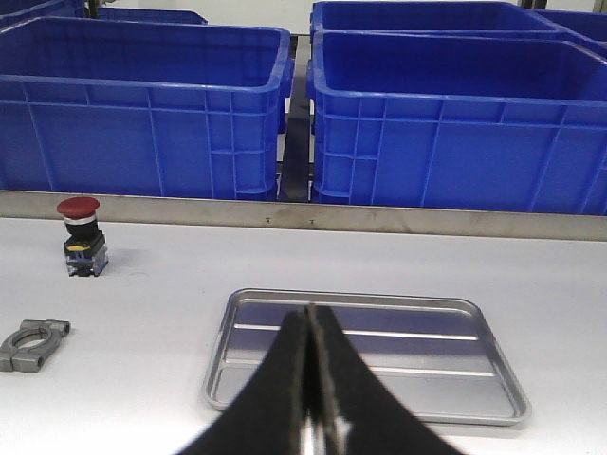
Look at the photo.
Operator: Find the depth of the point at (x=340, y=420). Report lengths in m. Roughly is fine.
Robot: About 0.07 metres.
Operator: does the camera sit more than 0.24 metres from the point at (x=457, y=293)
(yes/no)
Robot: Yes.
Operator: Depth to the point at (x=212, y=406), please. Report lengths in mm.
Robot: About 333 millimetres.
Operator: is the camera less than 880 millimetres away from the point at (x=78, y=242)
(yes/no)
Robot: Yes.
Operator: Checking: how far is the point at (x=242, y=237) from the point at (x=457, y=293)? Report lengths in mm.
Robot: About 256 millimetres.
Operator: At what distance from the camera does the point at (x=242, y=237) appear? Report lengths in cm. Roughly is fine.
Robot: About 57 centimetres.
